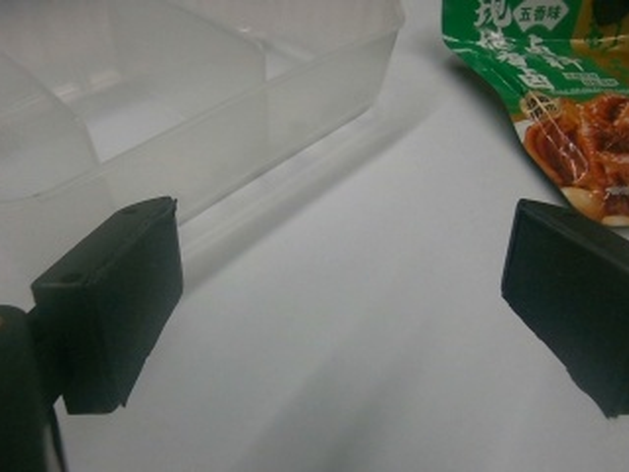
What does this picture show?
Two dark gripper fingers are held over a white surface, with a translucent plastic container at the upper left and a green food packet at the upper right.
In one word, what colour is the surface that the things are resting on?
White
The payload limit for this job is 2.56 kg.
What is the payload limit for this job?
2.56 kg
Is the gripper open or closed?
It is open
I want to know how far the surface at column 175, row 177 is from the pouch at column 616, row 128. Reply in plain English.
The estimated distance from the pouch at column 616, row 128 to the surface at column 175, row 177 is 0.246 metres.
